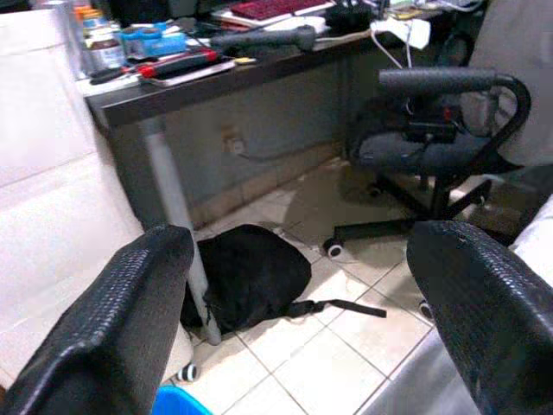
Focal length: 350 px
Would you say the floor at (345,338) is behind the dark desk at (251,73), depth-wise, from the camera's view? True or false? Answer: true
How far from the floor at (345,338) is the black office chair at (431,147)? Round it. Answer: roughly 52 centimeters
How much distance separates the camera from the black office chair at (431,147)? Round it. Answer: roughly 80 centimeters
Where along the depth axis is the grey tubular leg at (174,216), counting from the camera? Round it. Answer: roughly 68 centimeters
